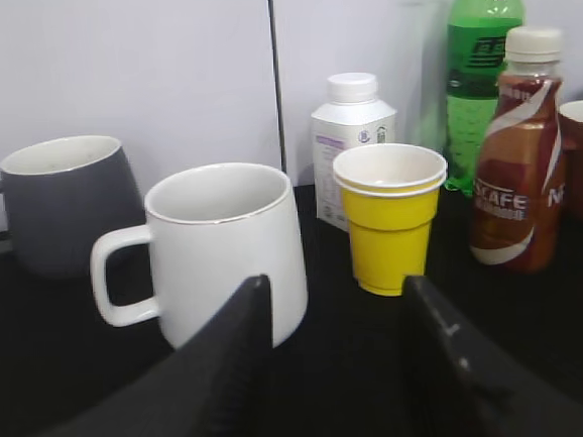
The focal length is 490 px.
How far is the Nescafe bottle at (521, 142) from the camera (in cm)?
30.5
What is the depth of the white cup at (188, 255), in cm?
25.8
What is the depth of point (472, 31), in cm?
40.0
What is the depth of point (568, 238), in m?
0.368
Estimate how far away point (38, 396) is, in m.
0.250
